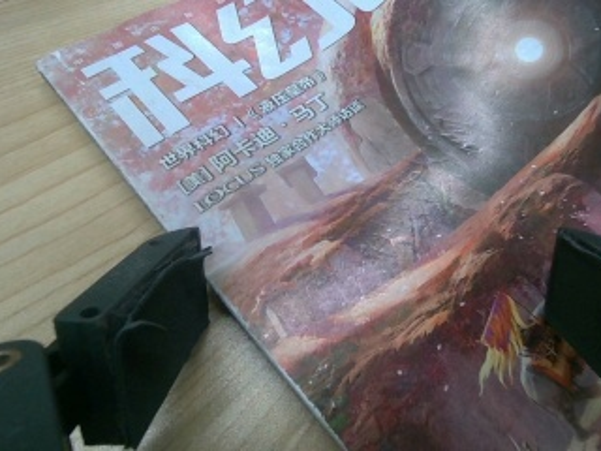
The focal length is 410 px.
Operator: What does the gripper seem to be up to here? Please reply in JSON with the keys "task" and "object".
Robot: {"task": "possibly approaching or hovering over an item to pick it up", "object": "magazine"}
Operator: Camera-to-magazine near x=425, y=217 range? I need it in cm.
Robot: It's roughly 10.8 centimeters from the lens.
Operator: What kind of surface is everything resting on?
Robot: A light wood-grain surface
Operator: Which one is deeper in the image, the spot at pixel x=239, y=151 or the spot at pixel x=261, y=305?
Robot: It would be the spot at pixel x=239, y=151.
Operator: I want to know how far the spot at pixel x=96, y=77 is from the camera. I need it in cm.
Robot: Around 13.0 centimeters.
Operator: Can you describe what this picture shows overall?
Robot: A glossy magazine with large white Chinese characters and reddish, fantasy-like artwork lies at an angle on a light wood-grain surface. The black jaws of a gripper reach in from the left and right edges of the view.
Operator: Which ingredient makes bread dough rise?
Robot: Yeast
